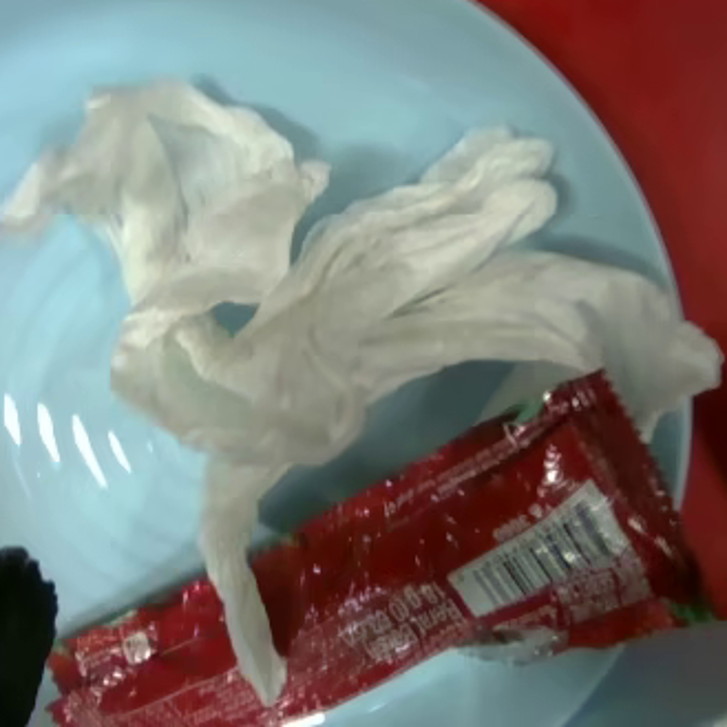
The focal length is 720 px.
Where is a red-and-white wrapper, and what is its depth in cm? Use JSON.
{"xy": [513, 542], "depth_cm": 13.2}
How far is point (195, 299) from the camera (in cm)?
14.2
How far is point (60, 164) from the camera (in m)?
0.143
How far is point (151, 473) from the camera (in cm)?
15.5
